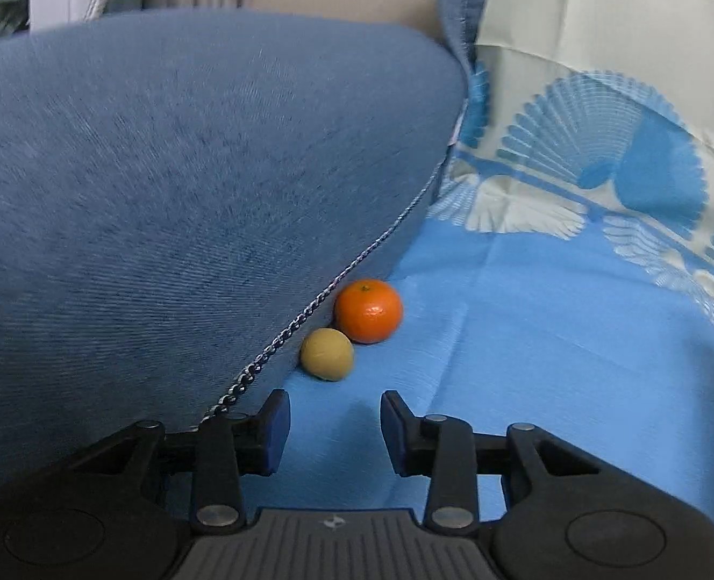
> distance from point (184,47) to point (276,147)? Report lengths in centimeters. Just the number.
5.0
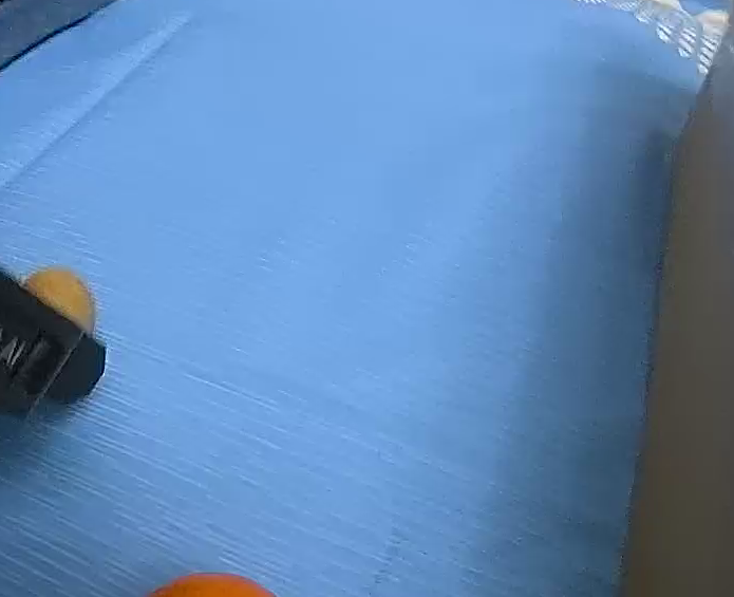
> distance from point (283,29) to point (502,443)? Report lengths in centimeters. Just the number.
24.5
